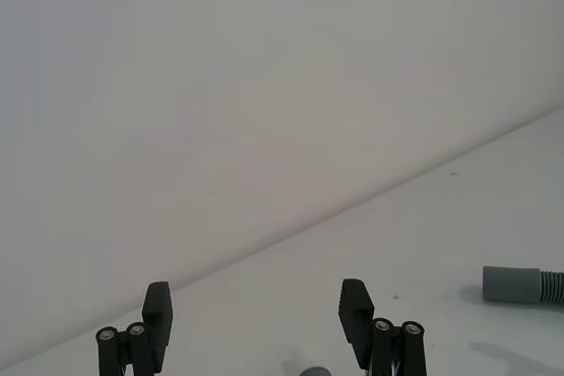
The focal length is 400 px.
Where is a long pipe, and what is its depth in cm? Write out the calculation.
Position in the image: (540, 287)
Opposite edges: (524, 304), (526, 269)
Apparent span = sqrt((526 - 524)**2 + (304 - 269)**2) = 35 px
Actual span ~ 2.9 cm
Depth = focal length * actual span / apparent span = 400 * 2.9 / 35 = 33.1 cm
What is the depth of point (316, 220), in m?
0.540
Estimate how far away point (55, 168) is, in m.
0.372
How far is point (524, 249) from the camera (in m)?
0.380
